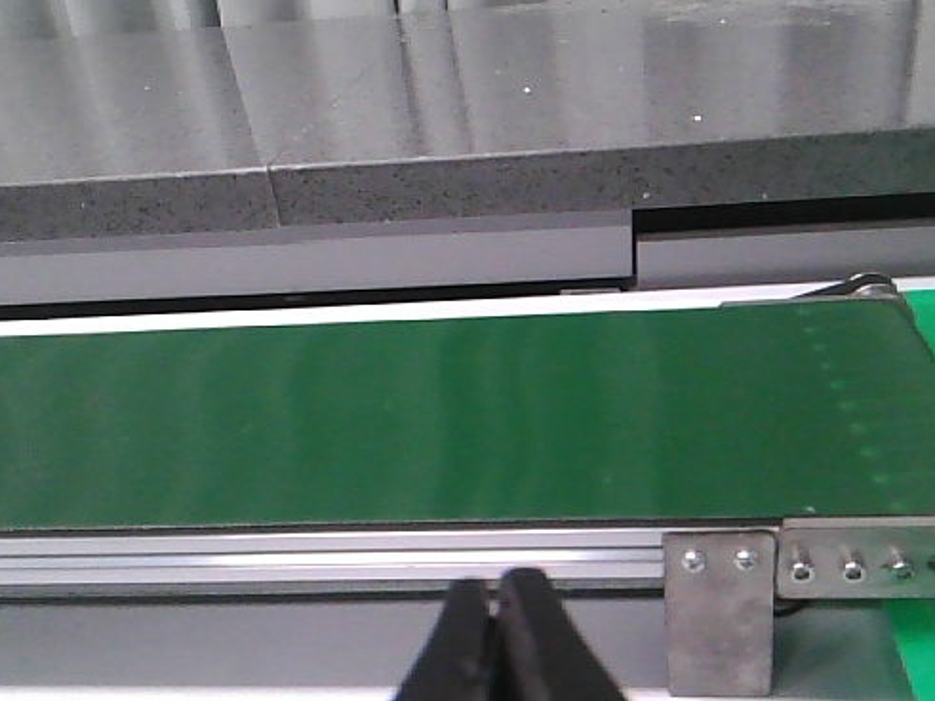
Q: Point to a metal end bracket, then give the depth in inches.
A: (724, 610), 12 in
